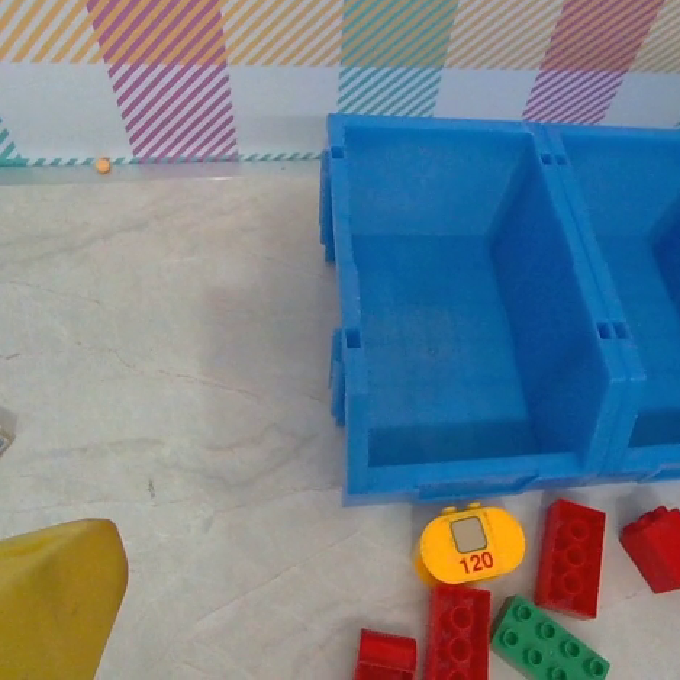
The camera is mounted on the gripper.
**If the robot turns its camera a little to the left, does the red lego at (574,528) move toward the middle of the view?**
No

**In a list sorted by increasing x-coordinate, would an object exactly at the image centre come before or after the green lego at (529,640)?**
Before

